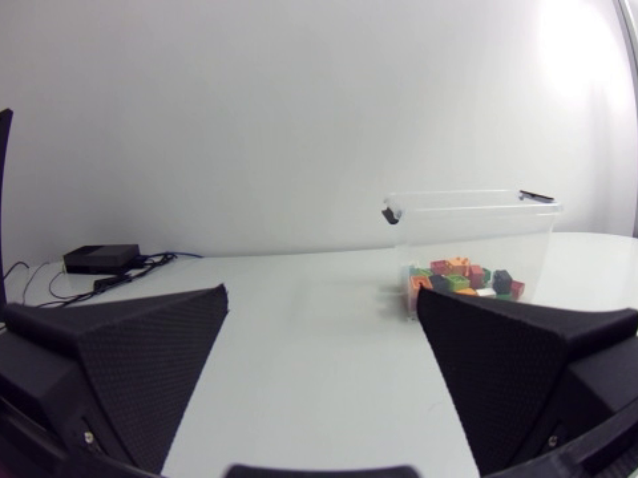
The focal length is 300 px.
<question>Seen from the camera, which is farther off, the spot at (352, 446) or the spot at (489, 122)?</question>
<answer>the spot at (489, 122)</answer>
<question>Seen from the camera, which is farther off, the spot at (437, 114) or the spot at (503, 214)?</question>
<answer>the spot at (437, 114)</answer>
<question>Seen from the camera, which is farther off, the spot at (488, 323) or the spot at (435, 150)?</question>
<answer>the spot at (435, 150)</answer>
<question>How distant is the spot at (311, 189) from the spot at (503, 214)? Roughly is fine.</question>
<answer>about 20 in</answer>
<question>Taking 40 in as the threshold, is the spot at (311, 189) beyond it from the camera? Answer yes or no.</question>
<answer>no</answer>
